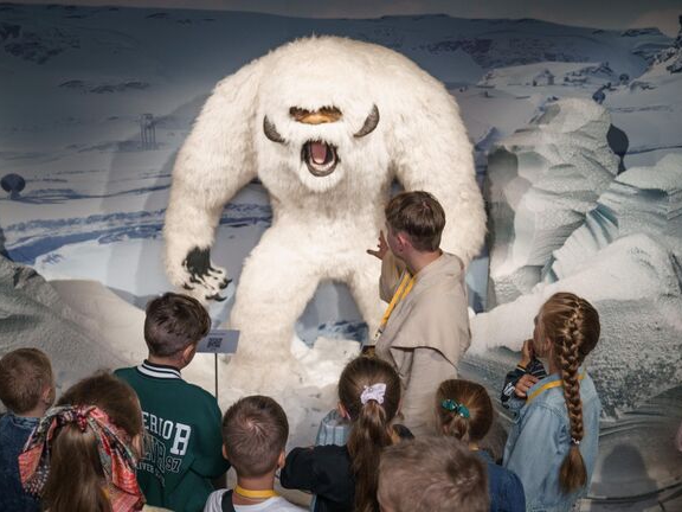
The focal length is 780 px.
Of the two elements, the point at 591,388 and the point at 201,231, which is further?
the point at 201,231

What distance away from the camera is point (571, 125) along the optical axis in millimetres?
3561

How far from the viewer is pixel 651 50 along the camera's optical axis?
3.61 meters

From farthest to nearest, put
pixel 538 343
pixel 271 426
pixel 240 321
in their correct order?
pixel 240 321
pixel 538 343
pixel 271 426

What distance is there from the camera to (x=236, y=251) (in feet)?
12.1

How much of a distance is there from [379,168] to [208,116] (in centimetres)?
80

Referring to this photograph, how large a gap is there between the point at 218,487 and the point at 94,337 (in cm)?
123

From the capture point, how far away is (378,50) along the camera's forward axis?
3416 millimetres

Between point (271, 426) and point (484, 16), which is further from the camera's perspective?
point (484, 16)

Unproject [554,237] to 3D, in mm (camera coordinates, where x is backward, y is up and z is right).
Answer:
(-3613, 83, 967)

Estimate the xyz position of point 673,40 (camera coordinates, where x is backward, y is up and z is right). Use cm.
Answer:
(-362, 97, 149)

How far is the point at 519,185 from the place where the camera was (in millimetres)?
3598

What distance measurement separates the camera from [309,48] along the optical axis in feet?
10.9

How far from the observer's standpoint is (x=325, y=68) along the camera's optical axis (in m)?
3.20

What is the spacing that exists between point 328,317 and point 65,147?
4.81 ft

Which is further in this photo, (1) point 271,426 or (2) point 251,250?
(2) point 251,250

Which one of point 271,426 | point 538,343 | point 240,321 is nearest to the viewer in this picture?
point 271,426

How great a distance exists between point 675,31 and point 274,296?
2164mm

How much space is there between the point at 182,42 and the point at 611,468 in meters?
2.70

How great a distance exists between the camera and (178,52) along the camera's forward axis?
11.8ft

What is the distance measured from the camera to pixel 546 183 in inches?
142

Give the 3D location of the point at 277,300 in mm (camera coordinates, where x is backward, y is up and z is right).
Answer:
(-3431, -195, -278)

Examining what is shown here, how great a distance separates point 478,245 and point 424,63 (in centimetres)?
88
